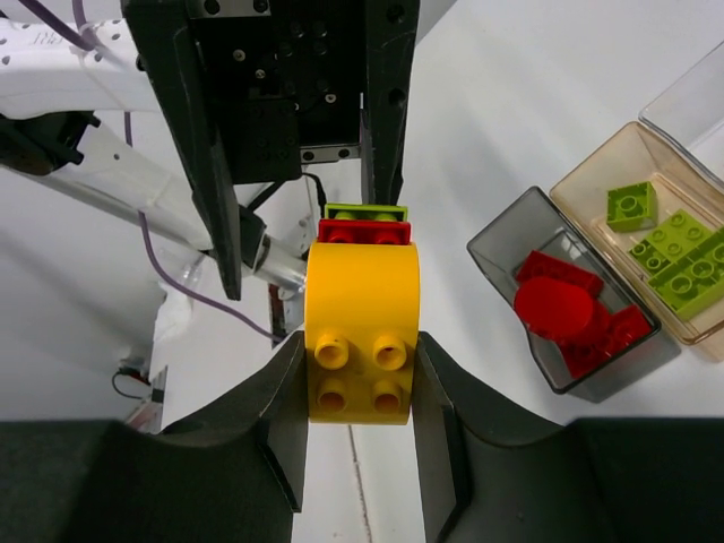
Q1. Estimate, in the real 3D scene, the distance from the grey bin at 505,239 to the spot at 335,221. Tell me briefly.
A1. Close to 291 millimetres.

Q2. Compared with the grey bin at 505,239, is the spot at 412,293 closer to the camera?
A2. Yes

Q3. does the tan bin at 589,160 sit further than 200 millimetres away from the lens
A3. Yes

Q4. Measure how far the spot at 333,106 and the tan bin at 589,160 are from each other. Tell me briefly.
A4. They're about 225 millimetres apart.

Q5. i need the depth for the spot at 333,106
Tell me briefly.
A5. Somewhere near 224 millimetres.

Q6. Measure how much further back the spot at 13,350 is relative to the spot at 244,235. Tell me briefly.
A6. 582 millimetres, approximately.

